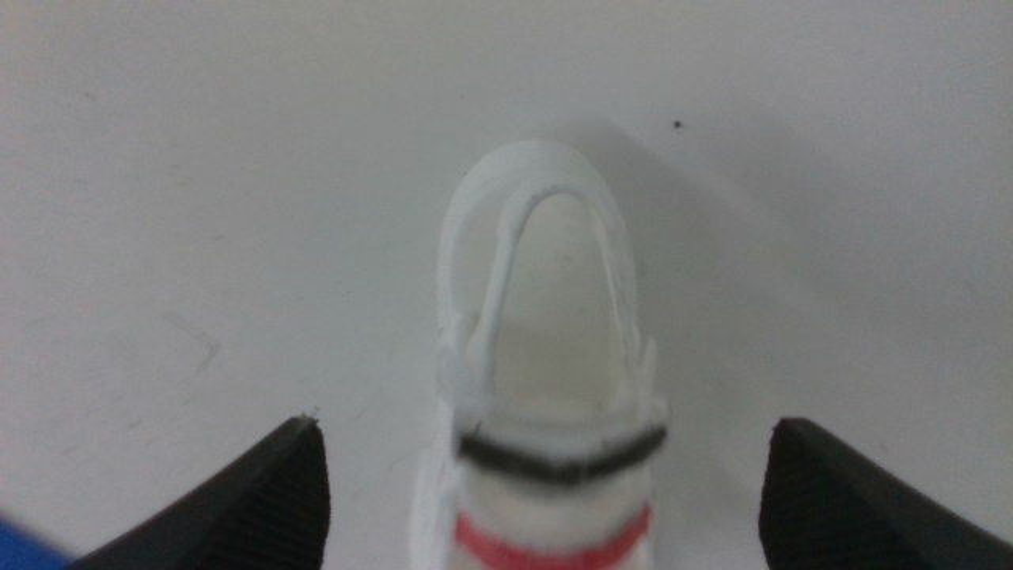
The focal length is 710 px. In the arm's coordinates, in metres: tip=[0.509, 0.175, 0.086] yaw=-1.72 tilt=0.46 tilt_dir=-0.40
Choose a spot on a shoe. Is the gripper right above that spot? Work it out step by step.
Shoe: at (545, 395)
Going straight down, the gripper lands at: (504, 443)
Offset right in the picture ≈ 0.012 m
Offset up in the picture ≈ 0.011 m
Picture right, in the arm's axes = (cos(yaw), sin(yaw)) = (cos(-1.72), sin(-1.72)) = (-0.149, -0.989)
Picture up, in the arm's axes = (-sin(yaw), cos(yaw)) = (0.989, -0.149)
Move = offset right × picture right + offset up × picture up = 0.012 × (-0.149, -0.989) + 0.011 × (0.989, -0.149) = (0.009, -0.014) m
Target = tip + move = (0.509, 0.175) + (0.009, -0.014) = (0.518, 0.161) m
Distance to move = √(0.009² + (-0.014)²) = 0.017 m
Lined up (within 0.02 m)? 0.017 < 0.02, so yes
